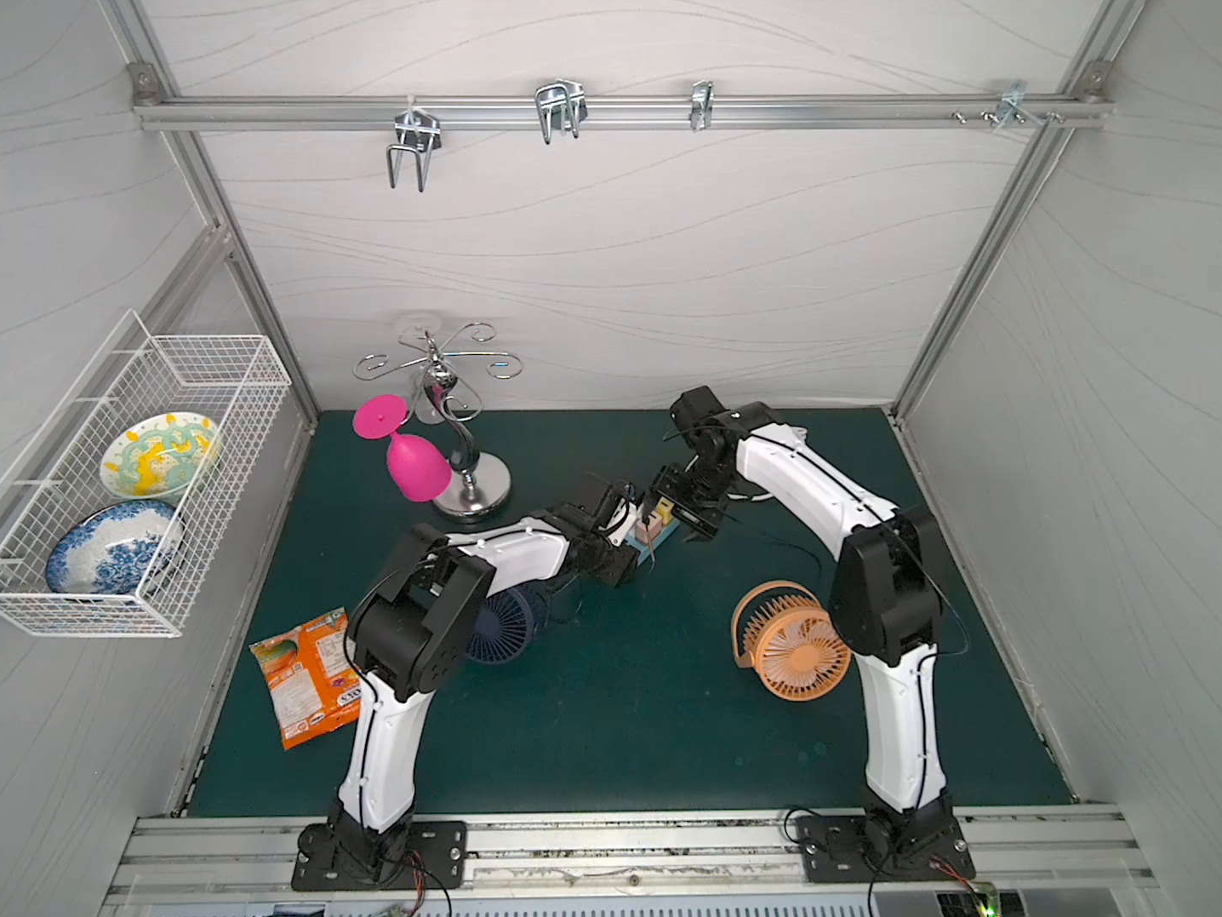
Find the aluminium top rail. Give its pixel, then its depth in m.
(154, 109), 0.784 m
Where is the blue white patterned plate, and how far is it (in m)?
(105, 550), 0.634 m
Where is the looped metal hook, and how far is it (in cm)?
(562, 106), 78.2 cm
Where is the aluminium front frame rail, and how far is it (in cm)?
(165, 860), 76.0 cm
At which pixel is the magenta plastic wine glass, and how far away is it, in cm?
(419, 472), 93.5 cm
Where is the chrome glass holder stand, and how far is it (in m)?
(478, 484), 1.119 m
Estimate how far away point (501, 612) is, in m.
0.85
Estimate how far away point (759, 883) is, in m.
0.74
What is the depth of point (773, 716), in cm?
84.6
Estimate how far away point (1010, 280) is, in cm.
97.7
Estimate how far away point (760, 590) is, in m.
0.90
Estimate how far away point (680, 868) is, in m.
0.74
